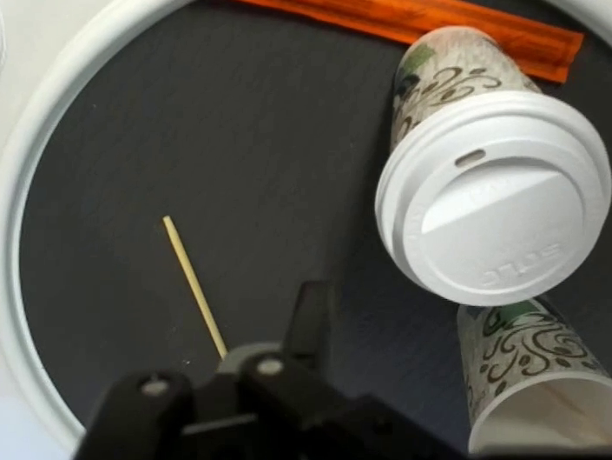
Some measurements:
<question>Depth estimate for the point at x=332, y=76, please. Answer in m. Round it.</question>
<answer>0.34 m</answer>
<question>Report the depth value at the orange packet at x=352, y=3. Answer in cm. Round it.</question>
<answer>31 cm</answer>
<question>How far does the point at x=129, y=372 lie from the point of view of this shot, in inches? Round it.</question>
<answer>17 in</answer>
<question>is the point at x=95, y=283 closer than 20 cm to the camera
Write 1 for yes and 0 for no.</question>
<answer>0</answer>
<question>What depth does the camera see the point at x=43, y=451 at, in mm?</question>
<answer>487 mm</answer>
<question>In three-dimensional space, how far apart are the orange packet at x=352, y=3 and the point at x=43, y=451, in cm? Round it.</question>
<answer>39 cm</answer>
